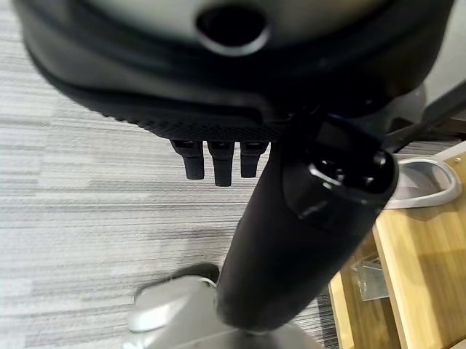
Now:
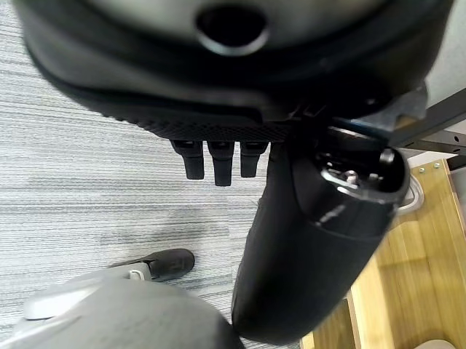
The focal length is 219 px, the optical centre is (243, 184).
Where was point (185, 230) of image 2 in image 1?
[219, 228]
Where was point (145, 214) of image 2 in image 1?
[185, 213]
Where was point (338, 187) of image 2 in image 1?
on the gripper
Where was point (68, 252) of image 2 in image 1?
[120, 246]
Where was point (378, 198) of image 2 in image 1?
on the gripper
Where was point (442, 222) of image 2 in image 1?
out of view
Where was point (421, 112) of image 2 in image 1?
on the gripper
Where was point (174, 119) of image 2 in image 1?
on the gripper
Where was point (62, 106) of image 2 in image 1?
hidden
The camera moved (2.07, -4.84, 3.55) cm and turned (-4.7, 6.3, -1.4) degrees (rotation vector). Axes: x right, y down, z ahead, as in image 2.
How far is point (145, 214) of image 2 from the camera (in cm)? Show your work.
Same point in image 1: (185, 213)
Lens distortion: small
Without the rotation = (185, 213) rotated by (4.7, -6.3, 1.4) degrees = (158, 194)
Shift in y = 194 - 214 = -20 px
Pixels from centre = 194 - 184 = 10 px
Depth = (focal length * move down - pixels from centre * move ahead) / shift = (219 * (-4.84) - 10 * 3.55) / (-20) = (-1059.96 - 35.5) / (-20) = -1095.46 / (-20) = 54.8 cm
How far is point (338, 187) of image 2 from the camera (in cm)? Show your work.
Same point in image 1: it moves with the camera, so can't triangulate
Depth ~ 5.0 cm
